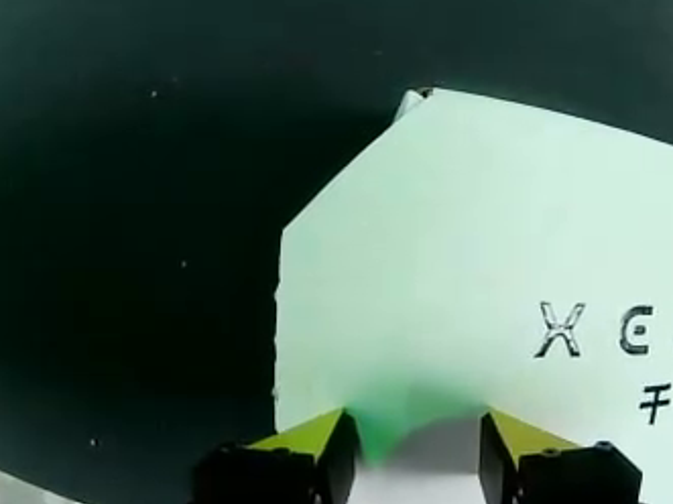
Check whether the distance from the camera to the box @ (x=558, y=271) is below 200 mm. yes
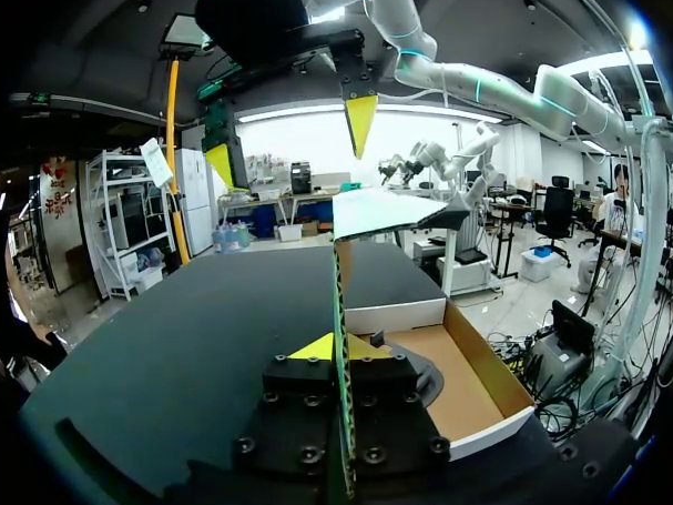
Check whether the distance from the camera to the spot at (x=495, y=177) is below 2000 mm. yes
